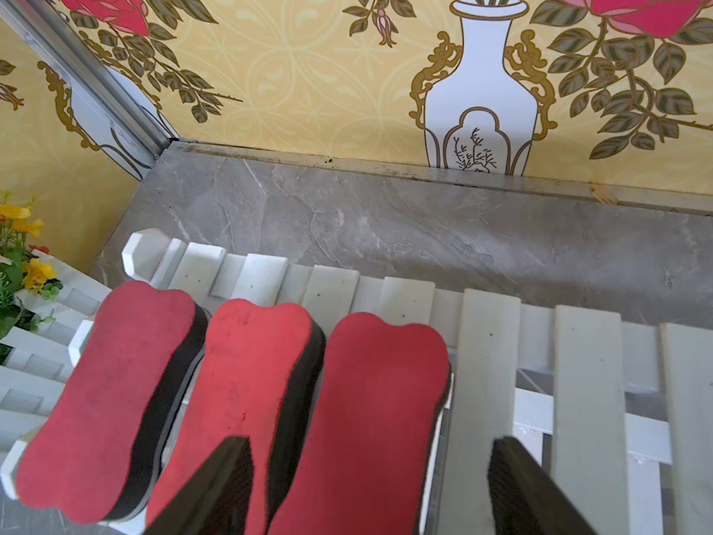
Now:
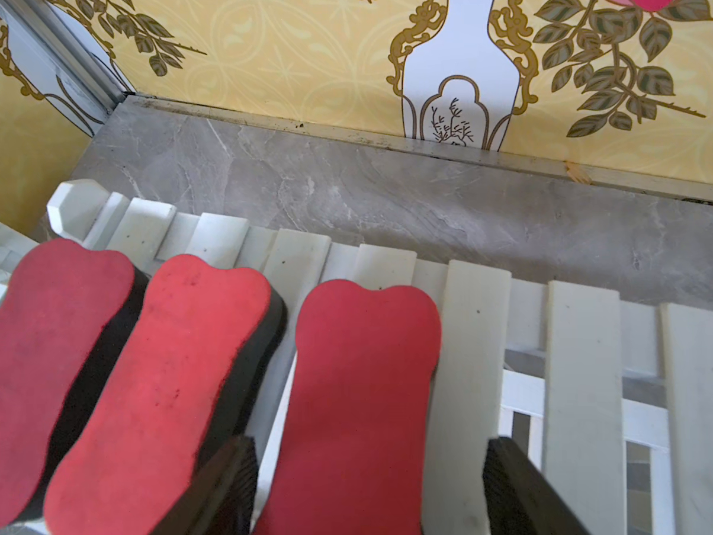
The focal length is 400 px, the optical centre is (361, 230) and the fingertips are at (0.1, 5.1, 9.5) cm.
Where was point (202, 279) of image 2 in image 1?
[252, 318]
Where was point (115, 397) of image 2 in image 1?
[193, 424]
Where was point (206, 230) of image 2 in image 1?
[251, 269]
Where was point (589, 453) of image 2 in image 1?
[594, 463]
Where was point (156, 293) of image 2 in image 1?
[216, 334]
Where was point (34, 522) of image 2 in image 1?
[118, 521]
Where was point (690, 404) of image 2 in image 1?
[688, 416]
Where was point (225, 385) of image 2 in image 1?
[283, 406]
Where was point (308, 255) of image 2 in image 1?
[339, 288]
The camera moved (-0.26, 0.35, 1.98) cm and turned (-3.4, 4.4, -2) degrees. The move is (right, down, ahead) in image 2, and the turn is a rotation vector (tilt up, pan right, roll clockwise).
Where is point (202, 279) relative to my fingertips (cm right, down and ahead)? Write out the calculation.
In image 1: (252, 318)
Lens distortion: small
Corrected for the turn = (252, 318) rotated by (3.4, -4.4, 2) degrees = (217, 291)
Parallax in x = 217 - 202 = 15 px
Pixels from centre = 217 - 361 = -144 px
Depth = (focal length * move right - pixels from centre * move ahead) / parallax = (400 * (-0.26) - (-144) * 1.98) / 15 = (-104 - (-285.12)) / 15 = 181.12 / 15 = 12.1 cm
Right of the camera = (x - centre x) * depth / focal length = (202 - 361) * 12.1 / 400 = -4.8 cm
Down from the camera = (y - centre y) * depth / focal length = (279 - 230) * 12.1 / 400 = 1.5 cm
From the fingertips = (right, down, depth) - fingertips = (-4.8, 1.5, 12.1) - (0.1, 5.1, 9.5) = (-4.9, -3.6, 2.6) cm
Would closing now pinch that exact spot? no
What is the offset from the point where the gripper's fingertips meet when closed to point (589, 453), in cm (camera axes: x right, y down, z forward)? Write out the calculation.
In image 1: (594, 463)
Lens distortion: small
Corrected for the turn = (594, 463) rotated by (3.4, -4.4, 2) degrees = (541, 431)
Parallax in x = 541 - 589 = -48 px
Pixels from centre = 541 - 361 = 180 px
Depth = (focal length * move right - pixels from centre * move ahead) / parallax = (400 * (-0.26) - 180 * 1.98) / (-48) = (-104 - 356.4) / (-48) = -460.4 / (-48) = 9.6 cm
Right of the camera ~ 5.5 cm
Down from the camera ~ 5.0 cm
From the fingertips = (right, down, depth) - fingertips = (5.5, 5.0, 9.6) - (0.1, 5.1, 9.5) = (5.4, -0.1, 0.1) cm
Would closing now pinch that exact spot? no
